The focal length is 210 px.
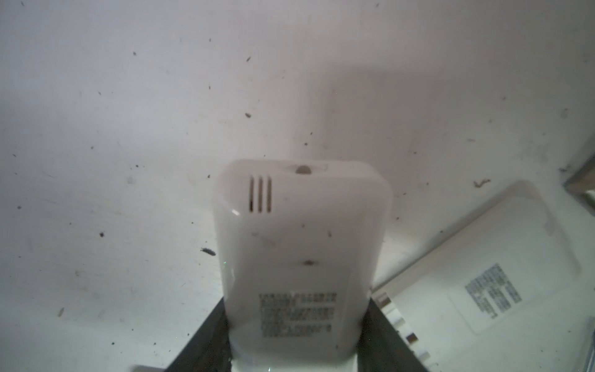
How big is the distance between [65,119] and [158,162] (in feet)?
0.192

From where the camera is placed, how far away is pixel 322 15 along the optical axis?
4.31 inches

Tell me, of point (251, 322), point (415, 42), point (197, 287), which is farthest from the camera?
point (197, 287)

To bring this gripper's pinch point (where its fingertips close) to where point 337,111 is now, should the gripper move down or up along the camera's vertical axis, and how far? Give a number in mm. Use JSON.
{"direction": "up", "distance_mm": 88}

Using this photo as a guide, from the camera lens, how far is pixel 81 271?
0.455ft

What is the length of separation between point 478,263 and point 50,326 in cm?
27.8

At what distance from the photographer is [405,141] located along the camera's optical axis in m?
0.118

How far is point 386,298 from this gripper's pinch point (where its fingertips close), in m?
0.064

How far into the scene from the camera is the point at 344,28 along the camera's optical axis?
11.0 centimetres

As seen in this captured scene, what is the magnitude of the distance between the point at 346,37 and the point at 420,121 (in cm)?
5.9

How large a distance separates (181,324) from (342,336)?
0.409ft

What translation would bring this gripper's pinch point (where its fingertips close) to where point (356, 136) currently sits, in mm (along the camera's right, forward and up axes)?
(35, 24, 75)

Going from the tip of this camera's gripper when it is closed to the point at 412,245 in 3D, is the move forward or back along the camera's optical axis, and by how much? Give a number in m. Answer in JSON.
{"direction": "forward", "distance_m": 0.034}

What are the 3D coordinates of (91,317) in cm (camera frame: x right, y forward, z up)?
(-14.2, 14.4, -8.7)

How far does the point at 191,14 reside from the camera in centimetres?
11.1

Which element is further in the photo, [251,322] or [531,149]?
[531,149]

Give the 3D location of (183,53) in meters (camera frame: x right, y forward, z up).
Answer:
(-0.062, 0.114, 0.066)

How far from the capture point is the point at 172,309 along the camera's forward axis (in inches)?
5.55

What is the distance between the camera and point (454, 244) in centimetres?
11.9

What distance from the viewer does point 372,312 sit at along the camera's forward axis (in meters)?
0.079

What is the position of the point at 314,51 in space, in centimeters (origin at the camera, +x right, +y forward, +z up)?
(1.0, 11.2, 6.6)

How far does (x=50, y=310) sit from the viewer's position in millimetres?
145

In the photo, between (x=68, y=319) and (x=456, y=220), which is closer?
(x=456, y=220)

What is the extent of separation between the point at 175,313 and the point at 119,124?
0.118 metres

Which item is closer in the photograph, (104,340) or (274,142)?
(274,142)

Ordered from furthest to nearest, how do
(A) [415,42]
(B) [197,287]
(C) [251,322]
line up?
(B) [197,287], (A) [415,42], (C) [251,322]

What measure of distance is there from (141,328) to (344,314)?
153mm
